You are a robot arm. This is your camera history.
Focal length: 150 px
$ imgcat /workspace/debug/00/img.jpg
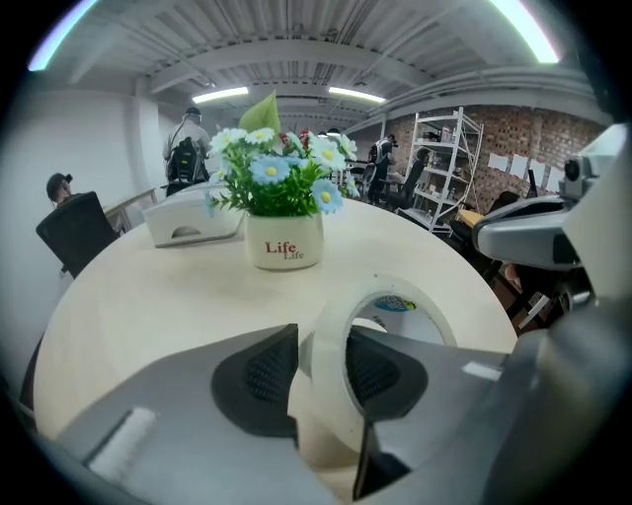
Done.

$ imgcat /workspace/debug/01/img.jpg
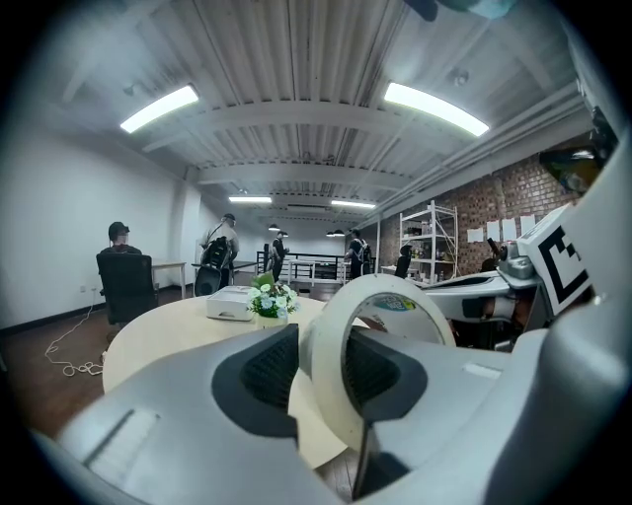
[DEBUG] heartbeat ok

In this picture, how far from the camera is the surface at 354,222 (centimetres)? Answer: 552.1 centimeters
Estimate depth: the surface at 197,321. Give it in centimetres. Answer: 47.9 centimeters
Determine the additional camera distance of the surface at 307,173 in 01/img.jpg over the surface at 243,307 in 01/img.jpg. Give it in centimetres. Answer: 245.8 centimeters
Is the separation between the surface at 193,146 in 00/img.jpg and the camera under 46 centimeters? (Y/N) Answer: N
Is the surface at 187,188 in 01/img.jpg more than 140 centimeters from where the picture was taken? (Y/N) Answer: Y
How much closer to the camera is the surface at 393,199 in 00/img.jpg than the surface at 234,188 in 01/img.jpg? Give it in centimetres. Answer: 236.8 centimeters
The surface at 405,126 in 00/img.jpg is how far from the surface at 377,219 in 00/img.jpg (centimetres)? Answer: 433.2 centimeters
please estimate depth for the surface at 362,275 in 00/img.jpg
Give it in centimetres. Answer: 21.4 centimeters
